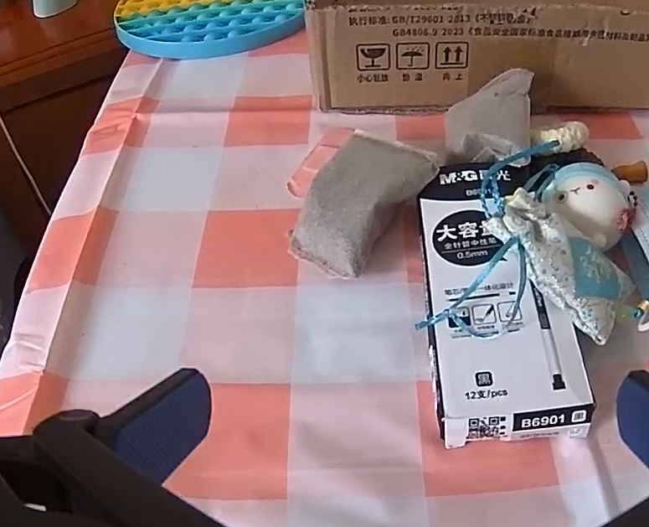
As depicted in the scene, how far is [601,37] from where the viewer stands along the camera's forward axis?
1.131ft

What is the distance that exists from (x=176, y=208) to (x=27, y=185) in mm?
466

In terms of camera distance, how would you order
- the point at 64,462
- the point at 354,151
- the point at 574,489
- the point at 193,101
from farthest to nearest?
the point at 193,101 > the point at 354,151 > the point at 574,489 > the point at 64,462

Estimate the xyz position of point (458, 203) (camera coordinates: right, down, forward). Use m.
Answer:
(0.069, -0.031, 0.316)

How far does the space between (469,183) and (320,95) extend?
0.413 ft

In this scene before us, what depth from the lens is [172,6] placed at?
0.515 meters

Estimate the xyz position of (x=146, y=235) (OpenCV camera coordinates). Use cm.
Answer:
(-10.3, -1.5, 34.8)

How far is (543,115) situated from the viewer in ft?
1.301

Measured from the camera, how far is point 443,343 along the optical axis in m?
0.263

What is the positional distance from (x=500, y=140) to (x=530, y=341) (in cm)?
12.4

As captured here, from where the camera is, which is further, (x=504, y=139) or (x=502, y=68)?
(x=502, y=68)

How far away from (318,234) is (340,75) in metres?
0.121

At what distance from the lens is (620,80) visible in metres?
0.367

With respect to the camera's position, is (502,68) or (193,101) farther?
(193,101)

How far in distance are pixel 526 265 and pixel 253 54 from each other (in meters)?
0.302

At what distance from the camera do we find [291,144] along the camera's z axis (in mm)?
392

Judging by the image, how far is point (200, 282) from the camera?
0.325 metres

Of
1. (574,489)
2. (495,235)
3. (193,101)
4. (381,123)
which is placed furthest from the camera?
(193,101)

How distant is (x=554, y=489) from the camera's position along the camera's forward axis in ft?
0.762

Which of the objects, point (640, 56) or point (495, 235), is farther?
point (640, 56)

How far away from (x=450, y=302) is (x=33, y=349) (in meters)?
0.213

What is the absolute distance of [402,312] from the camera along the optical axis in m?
0.302

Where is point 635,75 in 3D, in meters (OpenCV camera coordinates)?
(0.203, -0.124, 0.364)
